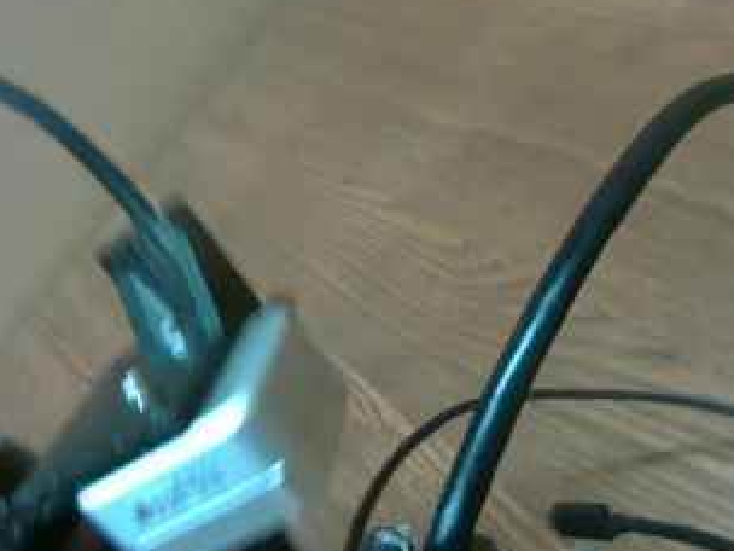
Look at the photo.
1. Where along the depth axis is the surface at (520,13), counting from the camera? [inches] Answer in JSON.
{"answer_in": 26.0}
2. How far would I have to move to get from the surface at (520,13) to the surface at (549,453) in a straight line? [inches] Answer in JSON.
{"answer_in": 15.5}
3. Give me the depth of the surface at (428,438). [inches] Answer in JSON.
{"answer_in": 19.3}
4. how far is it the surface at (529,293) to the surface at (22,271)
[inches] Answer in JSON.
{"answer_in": 24.4}
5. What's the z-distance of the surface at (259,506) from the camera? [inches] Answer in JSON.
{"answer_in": 5.9}
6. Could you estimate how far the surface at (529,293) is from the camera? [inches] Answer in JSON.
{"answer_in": 19.7}
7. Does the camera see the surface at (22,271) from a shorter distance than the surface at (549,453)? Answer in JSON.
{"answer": false}
